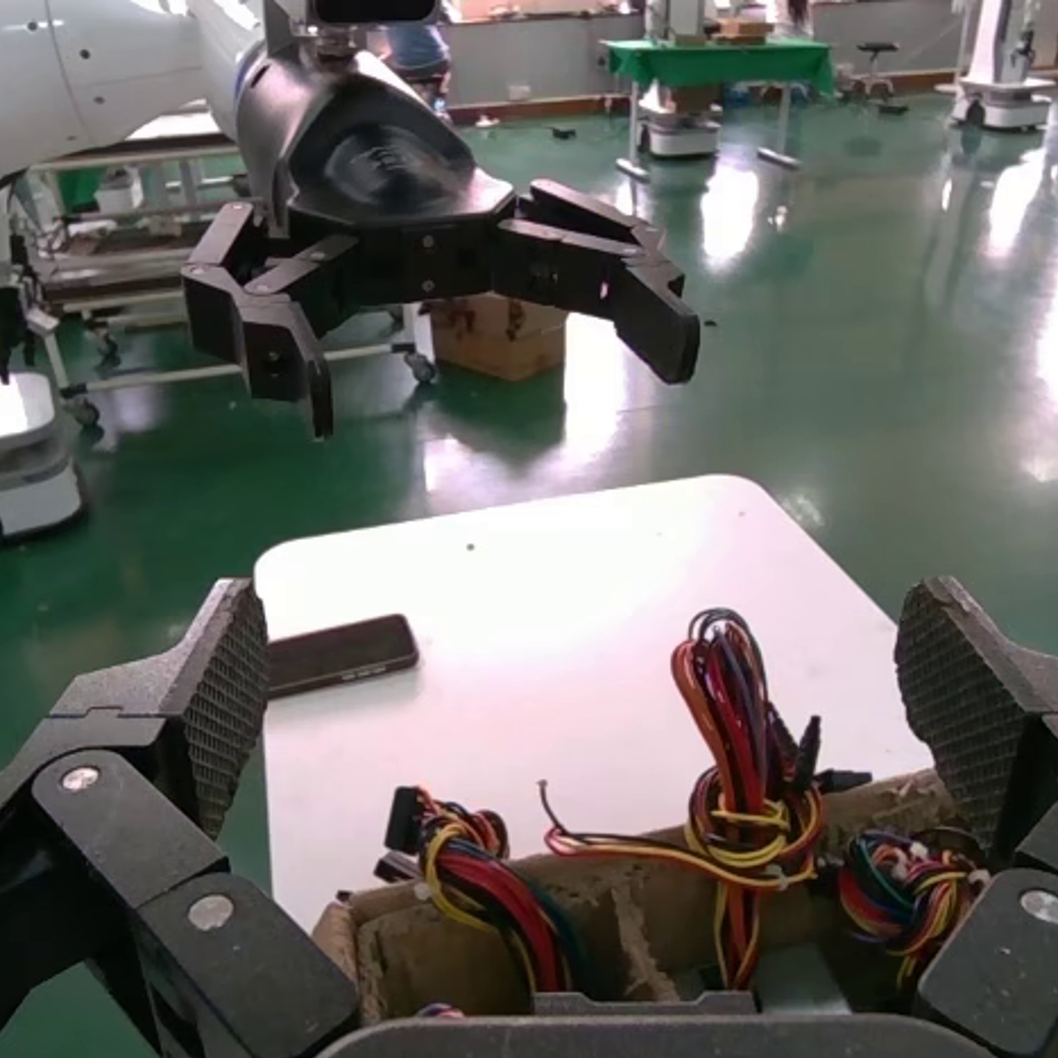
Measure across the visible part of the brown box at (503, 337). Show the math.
True span: about 42.9 cm
Opposite edges: (433, 337), (562, 337)
Apparent span = 562 - 433 = 129 px
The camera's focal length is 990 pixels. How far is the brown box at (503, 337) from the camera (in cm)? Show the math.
Depth = focal length * true span / apparent span = 990 * 42.9 / 129 = 329.2 cm
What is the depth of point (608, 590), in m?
0.993
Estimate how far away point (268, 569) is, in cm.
103.9
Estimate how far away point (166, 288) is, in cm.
286.9
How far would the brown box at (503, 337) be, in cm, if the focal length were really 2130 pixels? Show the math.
Depth = focal length * true span / apparent span = 2130 * 42.9 / 129 = 708.3 cm
